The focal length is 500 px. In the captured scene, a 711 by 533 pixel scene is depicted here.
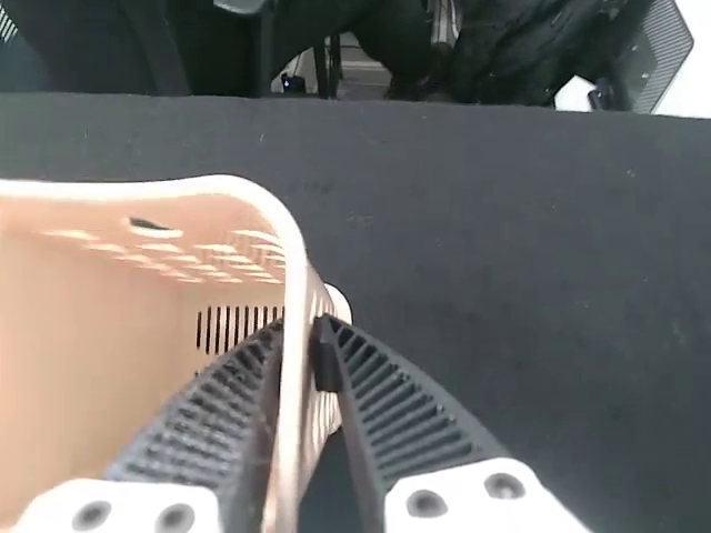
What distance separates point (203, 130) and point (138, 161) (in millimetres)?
47

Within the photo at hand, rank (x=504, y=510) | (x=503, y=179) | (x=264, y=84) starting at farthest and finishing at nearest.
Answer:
1. (x=264, y=84)
2. (x=503, y=179)
3. (x=504, y=510)

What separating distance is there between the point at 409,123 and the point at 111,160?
195mm

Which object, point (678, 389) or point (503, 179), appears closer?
point (678, 389)

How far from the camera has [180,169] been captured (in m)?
0.322

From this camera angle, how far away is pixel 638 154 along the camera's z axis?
0.302m

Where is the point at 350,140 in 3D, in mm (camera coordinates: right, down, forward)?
(1, -77, 325)

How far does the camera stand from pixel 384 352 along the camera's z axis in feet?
0.376

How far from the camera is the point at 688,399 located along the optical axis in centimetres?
23.6

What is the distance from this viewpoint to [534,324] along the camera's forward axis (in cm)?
25.8

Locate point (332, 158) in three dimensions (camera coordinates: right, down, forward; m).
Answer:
(-0.010, -0.064, 0.318)

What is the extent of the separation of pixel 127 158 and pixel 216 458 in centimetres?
29.1

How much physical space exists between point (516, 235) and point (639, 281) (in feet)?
0.215

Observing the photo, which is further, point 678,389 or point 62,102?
point 62,102

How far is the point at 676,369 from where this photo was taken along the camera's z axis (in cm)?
24.3

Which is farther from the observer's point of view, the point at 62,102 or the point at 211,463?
the point at 62,102

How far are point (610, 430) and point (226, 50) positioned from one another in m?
0.502

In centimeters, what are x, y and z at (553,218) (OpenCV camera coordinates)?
(11.5, -2.3, 28.5)

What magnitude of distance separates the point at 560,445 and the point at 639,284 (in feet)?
0.316

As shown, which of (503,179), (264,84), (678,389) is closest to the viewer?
(678,389)

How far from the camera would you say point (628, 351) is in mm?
248

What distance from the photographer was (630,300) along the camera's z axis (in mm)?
260

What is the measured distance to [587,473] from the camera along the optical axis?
0.222 m
